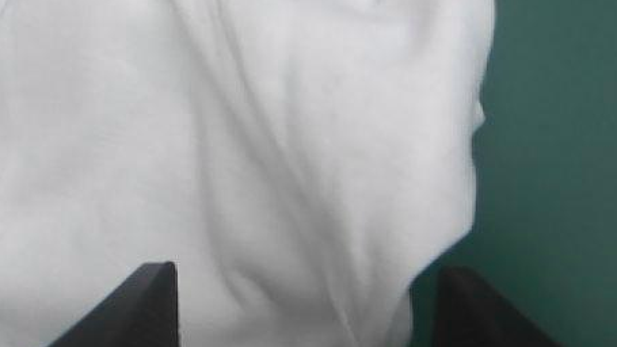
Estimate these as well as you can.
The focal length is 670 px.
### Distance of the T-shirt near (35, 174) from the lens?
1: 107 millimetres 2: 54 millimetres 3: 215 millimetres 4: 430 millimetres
3

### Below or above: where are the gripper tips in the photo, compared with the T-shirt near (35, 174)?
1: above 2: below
2

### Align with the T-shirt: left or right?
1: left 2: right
1

